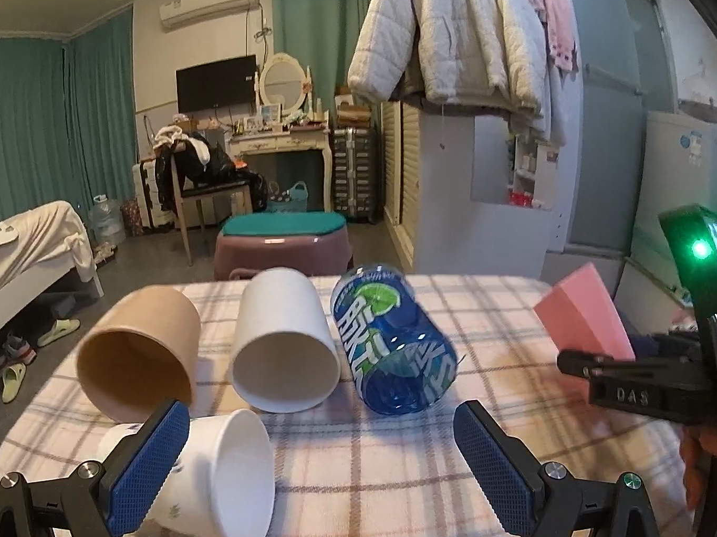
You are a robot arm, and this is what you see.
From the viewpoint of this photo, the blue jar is 186 millimeters away.
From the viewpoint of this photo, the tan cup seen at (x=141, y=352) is 256 millimeters away.
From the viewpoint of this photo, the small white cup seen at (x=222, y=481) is 117 millimeters away.
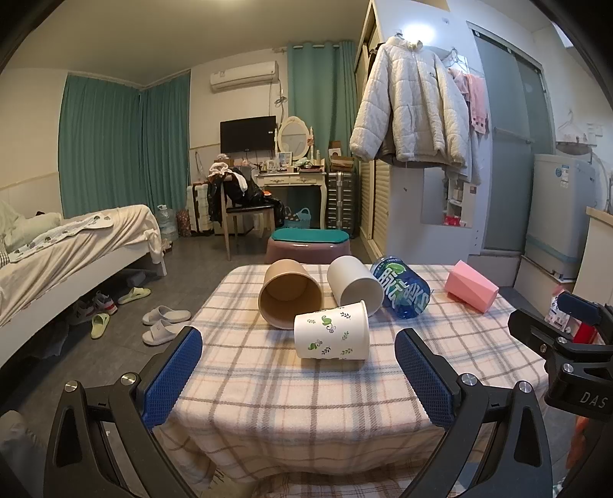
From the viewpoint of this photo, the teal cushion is 934 millimeters away.
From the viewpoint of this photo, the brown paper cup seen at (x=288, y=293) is 385 millimeters away.
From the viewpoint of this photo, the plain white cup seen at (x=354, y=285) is 329 millimeters away.
